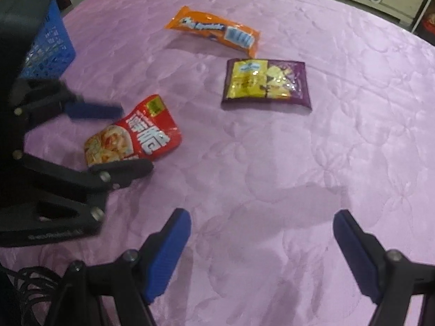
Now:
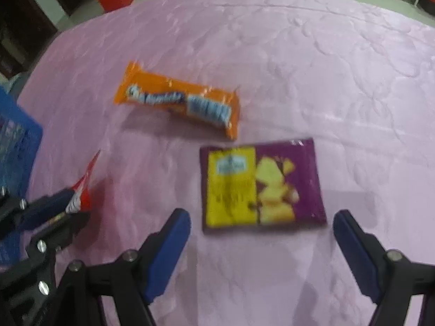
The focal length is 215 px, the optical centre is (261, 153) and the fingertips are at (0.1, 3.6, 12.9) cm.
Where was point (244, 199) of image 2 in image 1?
[257, 83]
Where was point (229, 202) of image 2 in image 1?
[246, 85]
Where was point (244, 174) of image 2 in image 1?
[258, 71]
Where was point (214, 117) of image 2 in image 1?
[243, 42]
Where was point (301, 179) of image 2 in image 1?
[296, 78]
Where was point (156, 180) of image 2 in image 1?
[189, 76]
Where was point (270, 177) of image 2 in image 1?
[276, 75]
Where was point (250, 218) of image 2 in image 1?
[260, 93]
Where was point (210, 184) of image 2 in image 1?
[233, 77]
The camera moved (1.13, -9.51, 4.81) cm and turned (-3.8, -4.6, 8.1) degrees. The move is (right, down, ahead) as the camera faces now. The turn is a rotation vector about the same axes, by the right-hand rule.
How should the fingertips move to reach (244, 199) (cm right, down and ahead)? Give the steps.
Match in image 1: (257, 83)
Lens distortion: small
With the camera's turn undone = (257, 83) rotated by (3.8, 4.6, -8.1) degrees = (263, 67)
Parallax in y = 67 − 199 = -132 px
Pixels from centre = 67 − 153 = -86 px
Depth = (focal length × move down − pixels from centre × move ahead) ÷ parallax = (215 × (-9.51) − (-86) × 4.81) ÷ (-132) = (-2044.65 − (-413.66)) ÷ (-132) = -1630.99 ÷ (-132) = 12.4 cm
Right of the camera = (x − centre x) × depth ÷ focal length = (244 − 261) × 12.4 ÷ 215 = -1.0 cm
Down from the camera = (y − centre y) × depth ÷ focal length = (199 − 153) × 12.4 ÷ 215 = 2.7 cm
Offset = (right, down, depth) − fingertips = (-1.0, 2.7, 12.4) − (0.1, 3.6, 12.9) = (-1.1, -0.9, -0.5) cm
Is that point where the fingertips would close? maybe
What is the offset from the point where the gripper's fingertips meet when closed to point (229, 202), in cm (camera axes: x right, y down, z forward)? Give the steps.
Match in image 1: (246, 85)
Lens distortion: small
With the camera's turn undone = (246, 85) rotated by (3.8, 4.6, -8.1) degrees = (252, 71)
Parallax in y = 71 − 202 = -131 px
Pixels from centre = 71 − 153 = -82 px
Depth = (focal length × move down − pixels from centre × move ahead) ÷ parallax = (215 × (-9.51) − (-82) × 4.81) ÷ (-131) = (-2044.65 − (-394.42)) ÷ (-131) = -1650.23 ÷ (-131) = 12.6 cm
Right of the camera = (x − centre x) × depth ÷ focal length = (229 − 261) × 12.6 ÷ 215 = -1.9 cm
Down from the camera = (y − centre y) × depth ÷ focal length = (202 − 153) × 12.6 ÷ 215 = 2.9 cm
Offset = (right, down, depth) − fingertips = (-1.9, 2.9, 12.6) − (0.1, 3.6, 12.9) = (-2.0, -0.7, -0.3) cm
Is that point where the fingertips would close? maybe
